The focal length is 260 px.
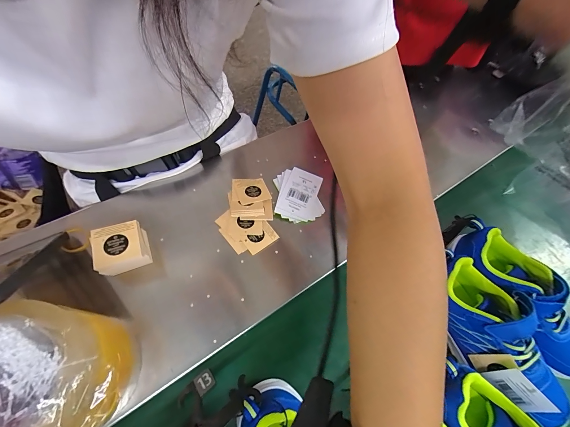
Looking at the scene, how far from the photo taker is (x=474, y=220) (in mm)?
362

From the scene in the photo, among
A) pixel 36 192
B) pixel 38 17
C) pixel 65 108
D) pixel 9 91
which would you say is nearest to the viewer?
pixel 38 17

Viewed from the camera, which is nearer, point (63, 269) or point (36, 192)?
point (63, 269)

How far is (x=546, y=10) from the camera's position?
8.41 inches

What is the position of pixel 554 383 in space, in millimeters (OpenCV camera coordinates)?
(304, 192, 289)

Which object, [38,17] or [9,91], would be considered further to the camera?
[9,91]

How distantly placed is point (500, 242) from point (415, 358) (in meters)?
0.321

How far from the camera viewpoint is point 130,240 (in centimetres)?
27.1

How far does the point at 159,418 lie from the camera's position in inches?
10.87

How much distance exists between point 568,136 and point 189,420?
62.1cm

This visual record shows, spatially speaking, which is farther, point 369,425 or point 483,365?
point 483,365

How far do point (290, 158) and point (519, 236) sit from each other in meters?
0.535

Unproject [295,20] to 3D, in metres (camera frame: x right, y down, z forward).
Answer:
(0.006, -0.114, 0.151)

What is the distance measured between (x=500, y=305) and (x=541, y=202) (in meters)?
0.265

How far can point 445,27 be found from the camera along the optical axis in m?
0.408

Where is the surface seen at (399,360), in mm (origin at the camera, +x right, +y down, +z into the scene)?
(65, 83, 146)

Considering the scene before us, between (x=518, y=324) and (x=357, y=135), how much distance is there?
0.911ft

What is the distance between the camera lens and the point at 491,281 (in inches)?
12.75

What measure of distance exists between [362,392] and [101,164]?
13.71 inches

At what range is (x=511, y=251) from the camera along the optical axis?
0.353 m

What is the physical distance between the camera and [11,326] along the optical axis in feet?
0.531

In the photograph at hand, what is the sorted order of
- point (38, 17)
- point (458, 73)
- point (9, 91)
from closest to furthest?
1. point (38, 17)
2. point (9, 91)
3. point (458, 73)

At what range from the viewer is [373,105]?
16.2 centimetres
